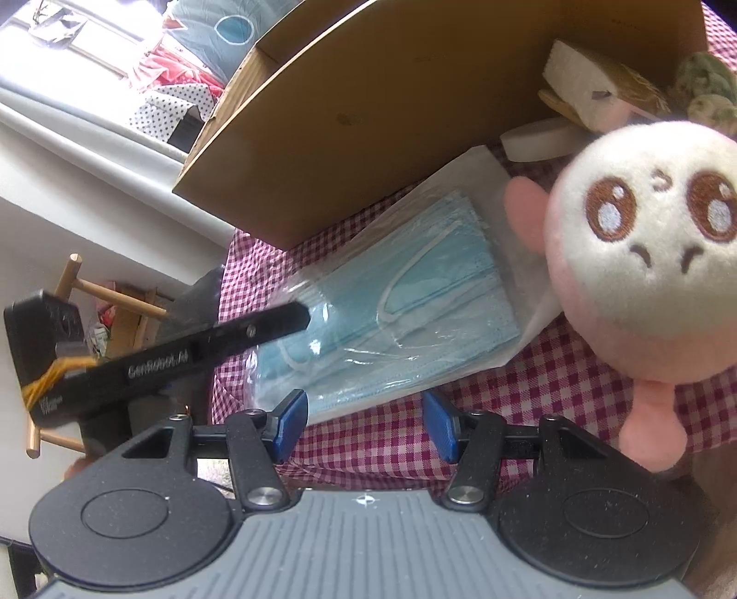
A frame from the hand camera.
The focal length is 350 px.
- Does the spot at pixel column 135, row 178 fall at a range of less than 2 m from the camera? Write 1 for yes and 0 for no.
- 1
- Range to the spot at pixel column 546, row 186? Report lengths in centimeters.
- Estimated at 14.5 cm.
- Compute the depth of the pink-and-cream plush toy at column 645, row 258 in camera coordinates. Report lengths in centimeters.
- 6.2 cm or so.
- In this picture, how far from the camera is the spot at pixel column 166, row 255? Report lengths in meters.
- Its depth is about 1.021 m.
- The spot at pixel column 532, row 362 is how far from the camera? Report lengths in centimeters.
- Looks like 13.2 cm.
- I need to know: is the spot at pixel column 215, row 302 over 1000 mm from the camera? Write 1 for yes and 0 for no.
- 0
